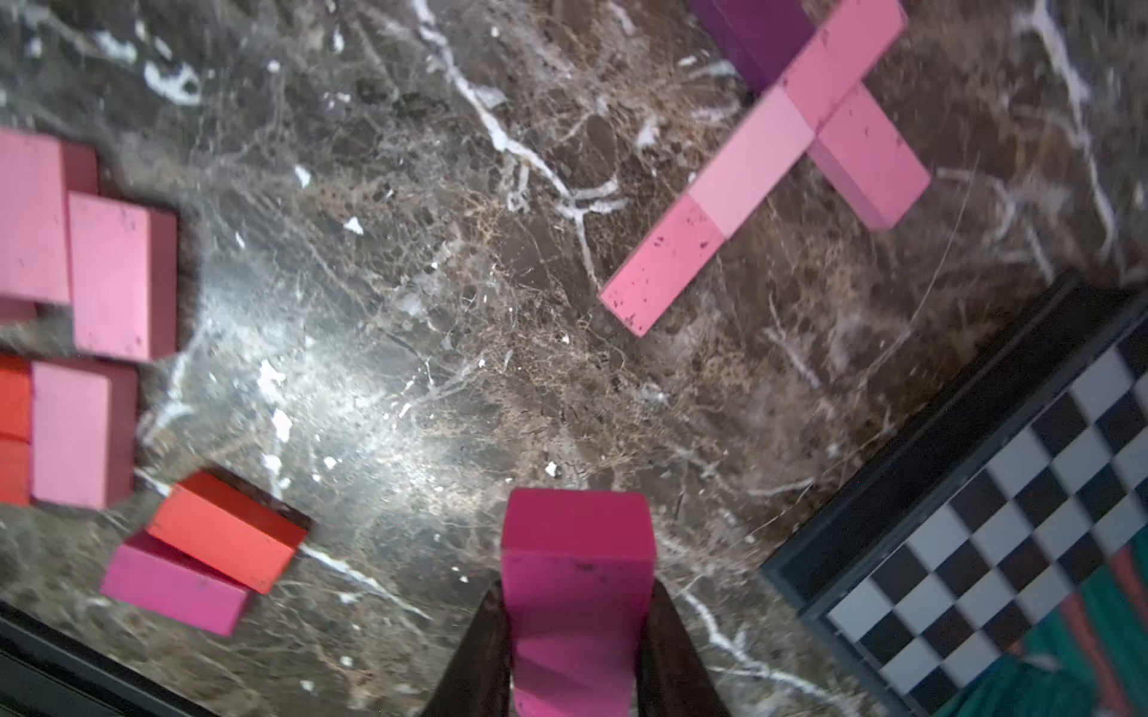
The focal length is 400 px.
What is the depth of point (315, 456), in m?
0.206
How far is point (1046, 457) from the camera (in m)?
0.215
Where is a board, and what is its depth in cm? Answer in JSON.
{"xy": [994, 497], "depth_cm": 21.7}
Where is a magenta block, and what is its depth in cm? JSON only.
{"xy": [579, 533], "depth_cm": 7.7}
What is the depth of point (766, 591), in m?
0.258
